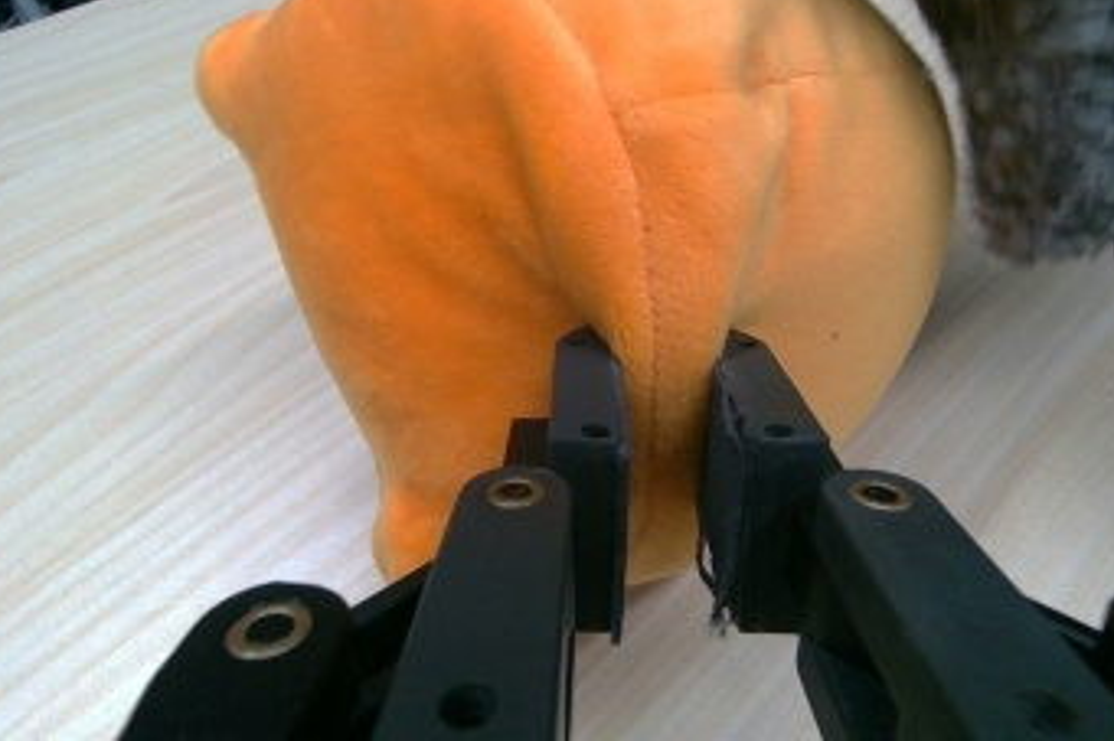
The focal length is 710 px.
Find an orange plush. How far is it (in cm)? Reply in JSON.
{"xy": [612, 145], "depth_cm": 10.1}
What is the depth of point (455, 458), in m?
0.113
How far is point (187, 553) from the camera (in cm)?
16.3
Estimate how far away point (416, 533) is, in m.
0.120
